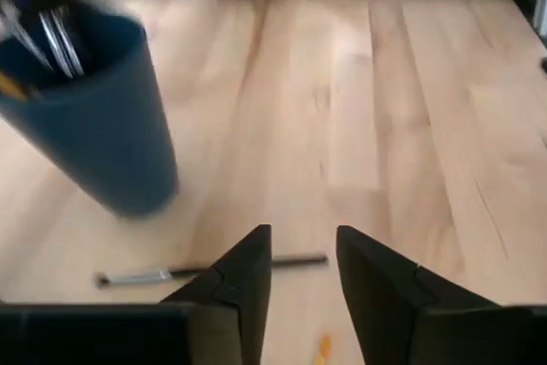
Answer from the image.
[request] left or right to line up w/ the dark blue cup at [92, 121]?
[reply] That's left.
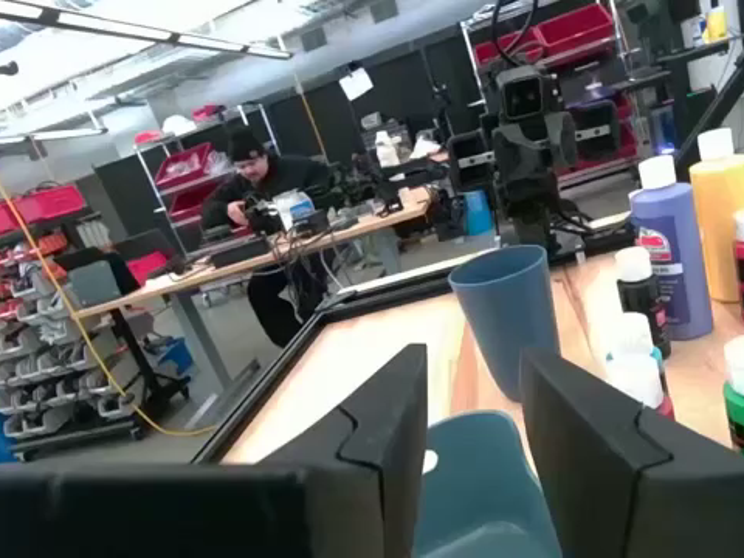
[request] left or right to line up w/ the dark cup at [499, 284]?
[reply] That's right.
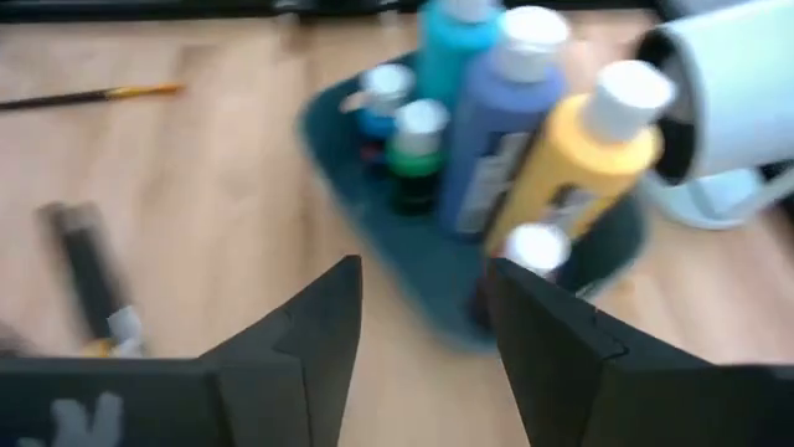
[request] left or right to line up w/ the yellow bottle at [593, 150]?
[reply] That's right.
